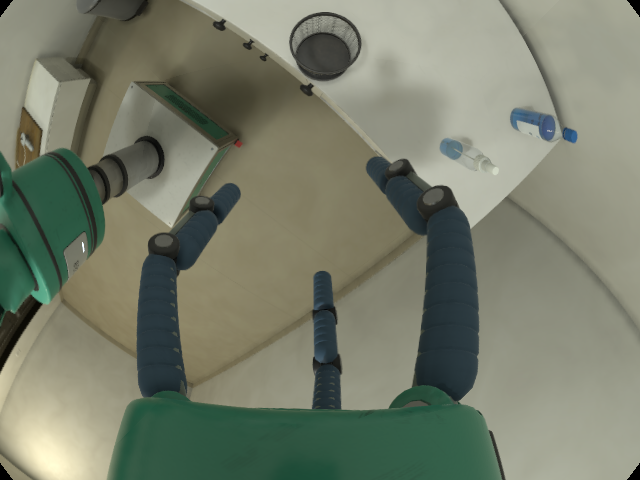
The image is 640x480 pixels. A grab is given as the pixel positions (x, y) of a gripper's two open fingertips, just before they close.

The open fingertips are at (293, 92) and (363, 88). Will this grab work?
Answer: No

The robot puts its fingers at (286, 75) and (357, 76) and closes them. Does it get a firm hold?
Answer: No

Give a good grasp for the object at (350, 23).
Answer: [[304, 75], [338, 20]]

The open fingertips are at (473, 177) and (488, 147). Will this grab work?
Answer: Yes

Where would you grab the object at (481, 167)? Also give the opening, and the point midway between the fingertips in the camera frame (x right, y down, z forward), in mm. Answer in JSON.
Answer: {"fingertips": [[476, 176], [485, 149]], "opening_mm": 43, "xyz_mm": [225, -107, 263]}

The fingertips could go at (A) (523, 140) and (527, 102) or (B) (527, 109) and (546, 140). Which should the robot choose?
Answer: B

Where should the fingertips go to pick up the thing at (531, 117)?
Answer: [[535, 143], [539, 106]]

